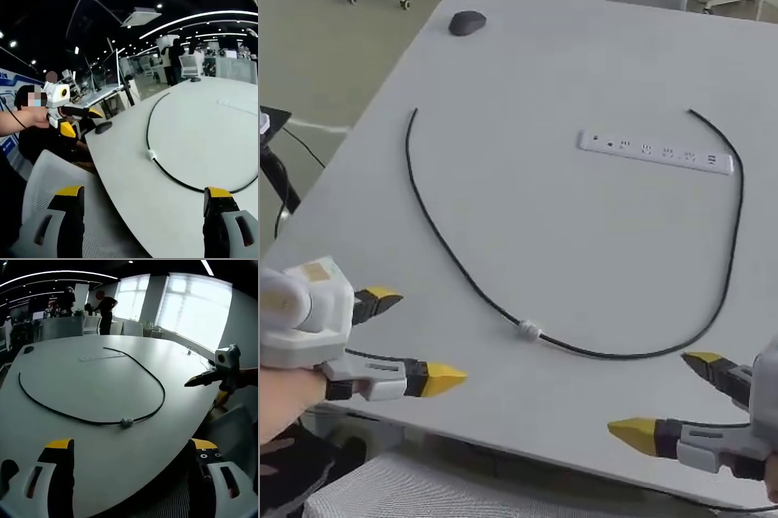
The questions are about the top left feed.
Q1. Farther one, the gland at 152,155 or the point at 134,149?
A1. point at 134,149

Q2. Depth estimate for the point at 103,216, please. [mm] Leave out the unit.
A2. 215

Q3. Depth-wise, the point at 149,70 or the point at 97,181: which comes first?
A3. point at 97,181

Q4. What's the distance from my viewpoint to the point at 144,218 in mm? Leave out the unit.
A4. 172

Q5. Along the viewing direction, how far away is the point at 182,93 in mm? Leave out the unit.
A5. 644

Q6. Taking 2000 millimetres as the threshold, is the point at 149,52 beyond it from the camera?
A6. Yes.

